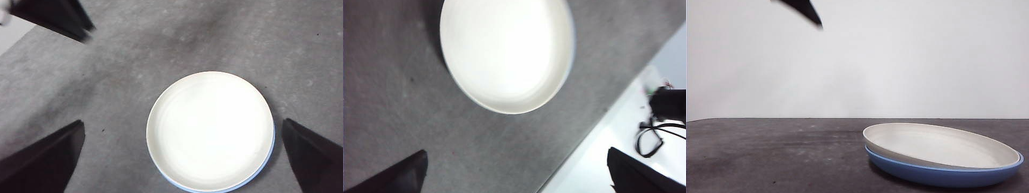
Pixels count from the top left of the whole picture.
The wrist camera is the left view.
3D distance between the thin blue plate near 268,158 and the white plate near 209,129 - 0.10 m
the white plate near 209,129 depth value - 0.45 m
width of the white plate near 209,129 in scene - 0.20 m
